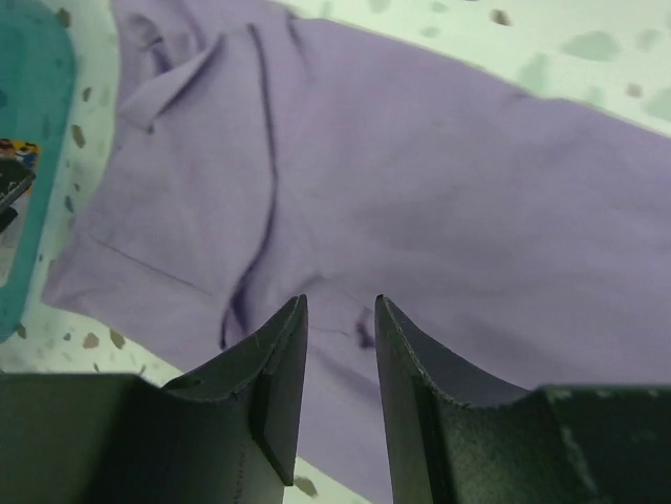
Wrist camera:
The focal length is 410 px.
Q1. How far would my fingertips travel in a straight line to get to the sticker?
[A] 61.0 cm
[B] 29.3 cm
A1. B

Q2. The lavender cloth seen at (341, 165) — how far ahead of the fingertips along the approach axis?
[A] 6.9 cm
[B] 4.5 cm
[C] 10.4 cm
[D] 3.0 cm
A2. C

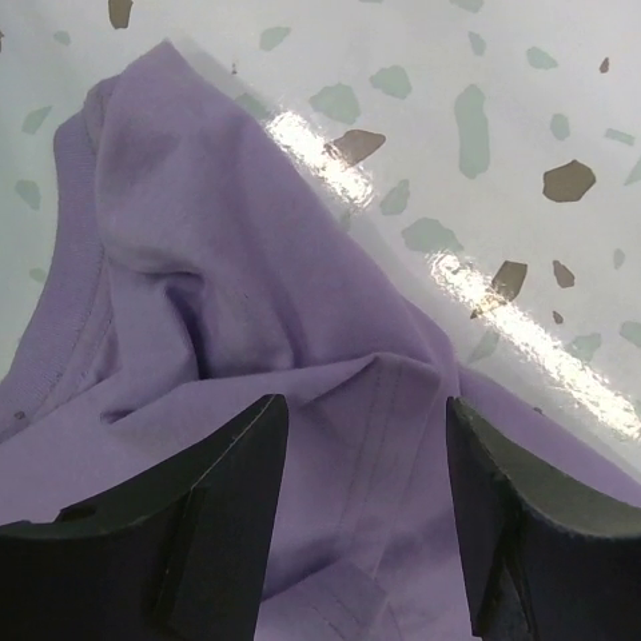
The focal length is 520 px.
Q3. How far would my fingertips travel in a straight line to get to the lavender cloth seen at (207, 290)?
[A] 2.4 cm
[B] 11.0 cm
[C] 4.0 cm
[D] 6.7 cm
A3. D

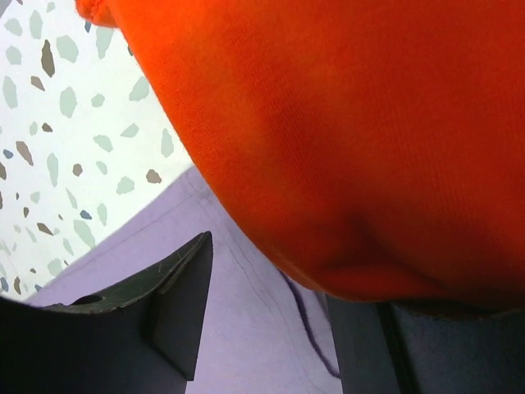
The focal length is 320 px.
Q4. How far would my fingertips travel in a straight line to get to the lavender cloth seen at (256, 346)?
[A] 4.8 cm
[B] 7.8 cm
[C] 12.7 cm
A4. B

